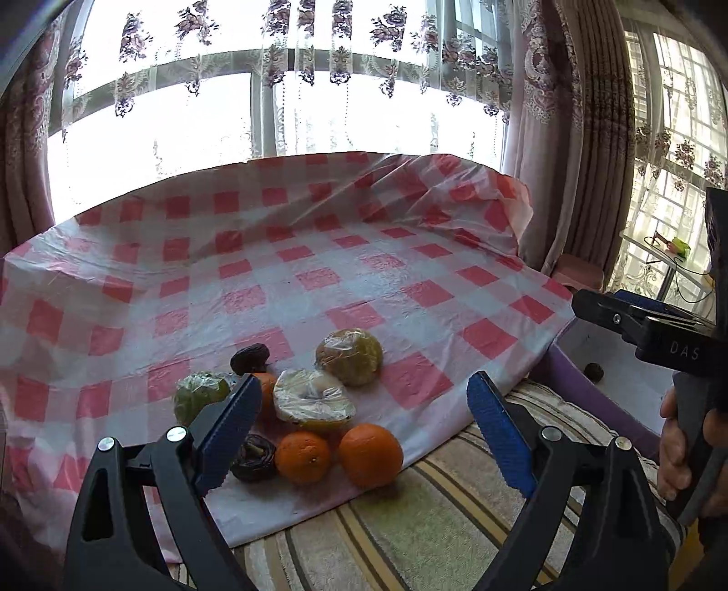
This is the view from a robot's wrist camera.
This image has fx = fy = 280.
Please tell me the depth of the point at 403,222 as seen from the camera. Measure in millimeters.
636 millimeters
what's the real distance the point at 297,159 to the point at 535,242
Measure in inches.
41.5 inches
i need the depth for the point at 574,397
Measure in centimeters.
24.3 centimeters
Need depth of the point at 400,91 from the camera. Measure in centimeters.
70.8 centimeters
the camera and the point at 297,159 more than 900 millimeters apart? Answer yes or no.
no
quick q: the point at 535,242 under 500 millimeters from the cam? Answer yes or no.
no
